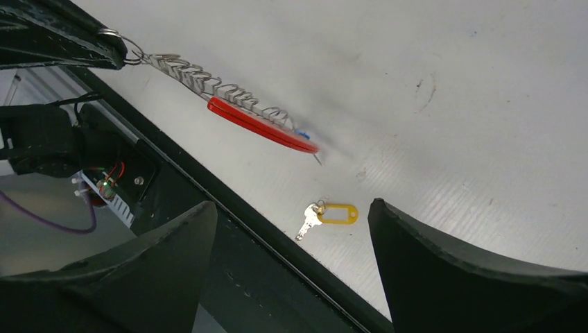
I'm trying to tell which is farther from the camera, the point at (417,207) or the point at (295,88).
The point at (295,88).
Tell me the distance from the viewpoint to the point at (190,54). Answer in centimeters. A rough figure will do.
43 cm.
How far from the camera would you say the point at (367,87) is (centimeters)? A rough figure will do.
34 cm.
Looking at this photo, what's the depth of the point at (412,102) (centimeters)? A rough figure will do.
33 cm.
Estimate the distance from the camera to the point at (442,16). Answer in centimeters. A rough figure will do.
32 cm.
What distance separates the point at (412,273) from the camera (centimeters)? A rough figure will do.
10 cm.
